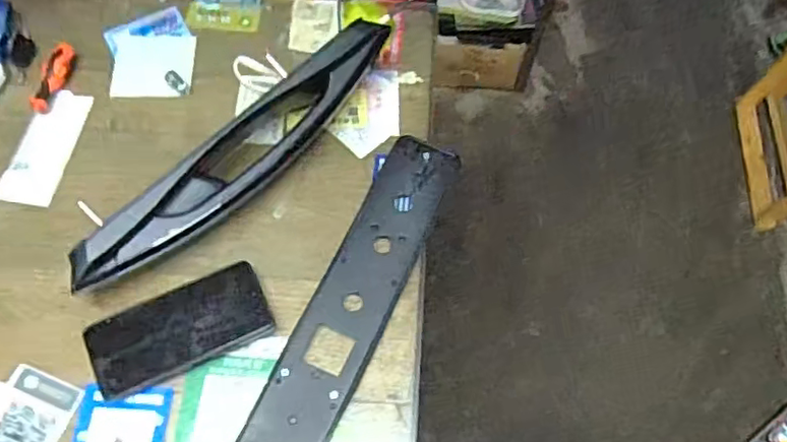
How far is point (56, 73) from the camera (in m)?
0.65
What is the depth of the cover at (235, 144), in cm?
59.8
